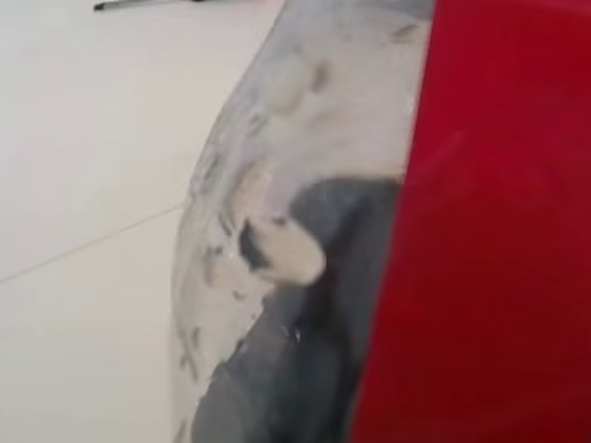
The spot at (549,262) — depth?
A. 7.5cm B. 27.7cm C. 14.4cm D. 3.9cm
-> A.
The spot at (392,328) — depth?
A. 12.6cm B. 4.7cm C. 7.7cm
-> C.
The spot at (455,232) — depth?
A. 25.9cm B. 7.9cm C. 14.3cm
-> B.
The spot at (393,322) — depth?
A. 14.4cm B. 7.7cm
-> B.
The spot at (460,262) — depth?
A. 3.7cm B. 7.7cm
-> B.
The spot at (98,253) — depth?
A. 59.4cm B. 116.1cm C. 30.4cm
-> C.
